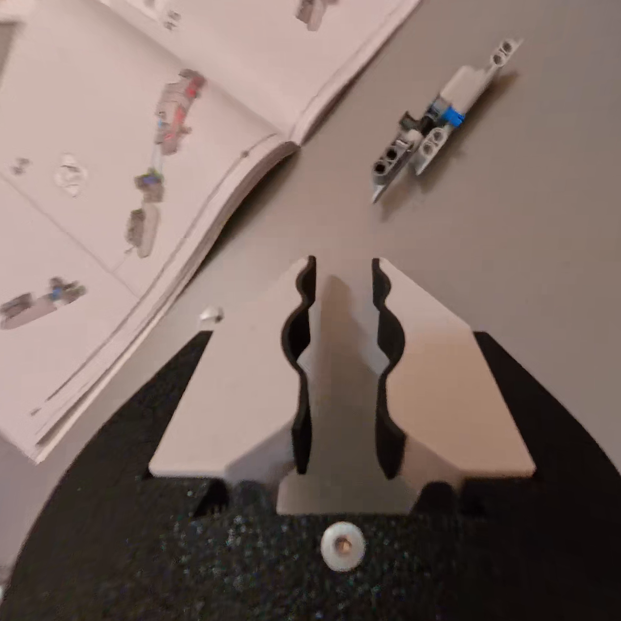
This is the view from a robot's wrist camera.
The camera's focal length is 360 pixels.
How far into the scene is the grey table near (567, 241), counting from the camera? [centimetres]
16.5 cm

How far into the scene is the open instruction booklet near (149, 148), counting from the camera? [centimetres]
17.0 cm

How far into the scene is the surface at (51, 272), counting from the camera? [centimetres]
18.8 cm

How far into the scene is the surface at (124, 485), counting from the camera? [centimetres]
6.5 cm

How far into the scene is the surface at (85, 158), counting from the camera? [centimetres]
18.1 cm

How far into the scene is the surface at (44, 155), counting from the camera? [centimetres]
18.8 cm

